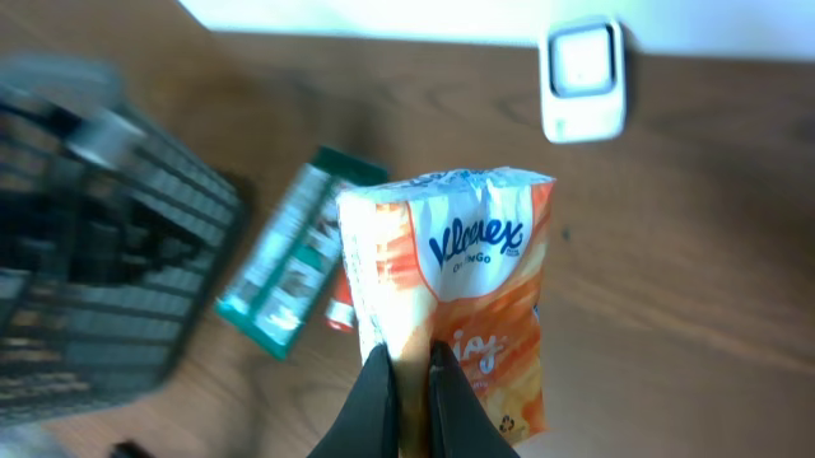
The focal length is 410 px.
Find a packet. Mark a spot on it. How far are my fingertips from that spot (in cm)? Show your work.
Where the fingertips would meet: at (402, 378), depth ≈ 9.5 cm
Packet: at (442, 230), depth ≈ 8.2 cm
Forward = object depth − fingertip depth = 8.2 − 9.5 = -1.3 cm
Right of the fingertips ≈ 0.8 cm
Down from the fingertips ≈ -3.4 cm
Total distance = √(forward² + right² + down²) = √((-1.3)² + 0.8² + (-3.4)²) = 3.7 cm
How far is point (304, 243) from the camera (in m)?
0.592
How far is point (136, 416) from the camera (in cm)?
61.0
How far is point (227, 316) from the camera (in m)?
0.598
